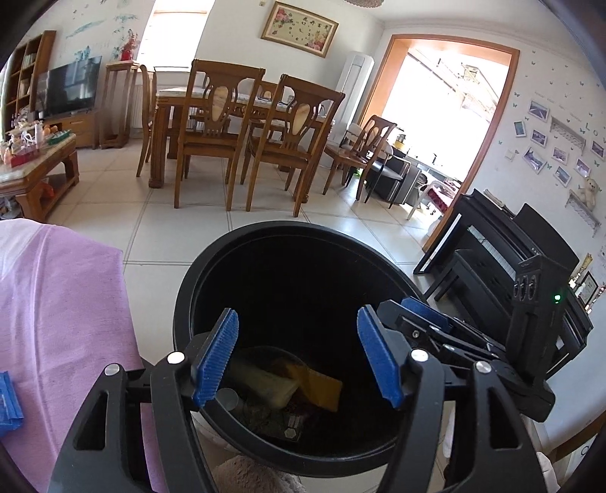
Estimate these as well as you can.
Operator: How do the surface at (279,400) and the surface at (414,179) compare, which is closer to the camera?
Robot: Closer: the surface at (279,400)
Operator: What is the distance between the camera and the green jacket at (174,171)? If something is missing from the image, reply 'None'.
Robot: None
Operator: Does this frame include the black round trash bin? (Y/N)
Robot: Y.
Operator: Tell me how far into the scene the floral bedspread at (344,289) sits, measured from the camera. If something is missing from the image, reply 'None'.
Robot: None
